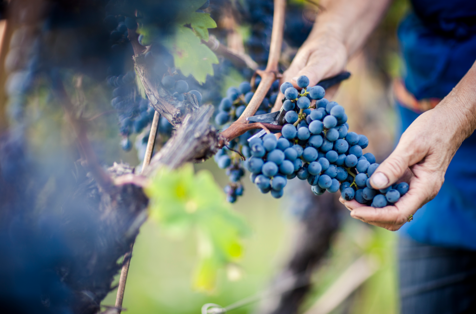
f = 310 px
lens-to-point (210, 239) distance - 245 millimeters
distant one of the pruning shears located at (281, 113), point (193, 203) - the pruning shears located at (281, 113)
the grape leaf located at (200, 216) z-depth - 250 millimeters
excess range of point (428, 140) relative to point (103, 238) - 74 millimeters
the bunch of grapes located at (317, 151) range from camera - 343 millimeters
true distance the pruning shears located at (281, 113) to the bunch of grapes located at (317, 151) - 60 millimeters
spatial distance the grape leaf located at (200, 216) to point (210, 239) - 19 millimeters
